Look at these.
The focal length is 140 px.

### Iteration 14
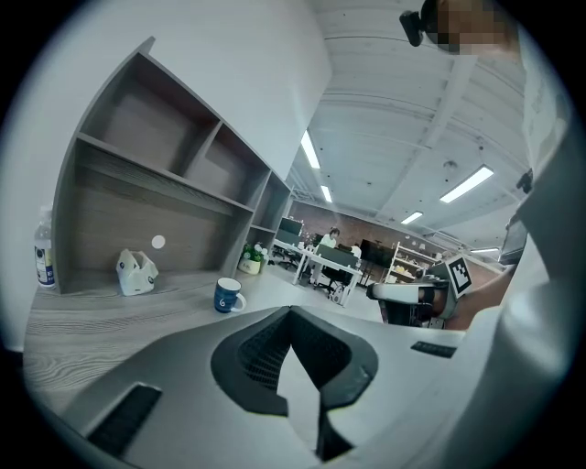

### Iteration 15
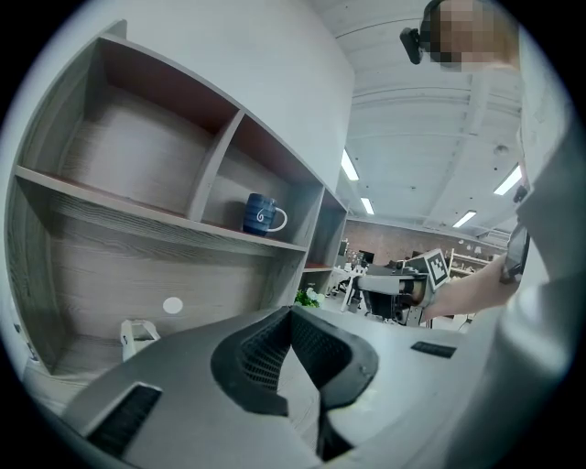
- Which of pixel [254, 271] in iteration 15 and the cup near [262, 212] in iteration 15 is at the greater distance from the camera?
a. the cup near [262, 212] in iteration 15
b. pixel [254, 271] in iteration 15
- b. pixel [254, 271] in iteration 15
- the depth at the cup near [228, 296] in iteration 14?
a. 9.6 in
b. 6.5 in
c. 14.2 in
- c. 14.2 in
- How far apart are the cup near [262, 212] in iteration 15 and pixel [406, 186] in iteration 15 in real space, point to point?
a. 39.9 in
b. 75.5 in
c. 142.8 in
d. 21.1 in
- c. 142.8 in
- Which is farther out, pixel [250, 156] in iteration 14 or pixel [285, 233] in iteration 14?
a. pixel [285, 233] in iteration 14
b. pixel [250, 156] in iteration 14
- a. pixel [285, 233] in iteration 14
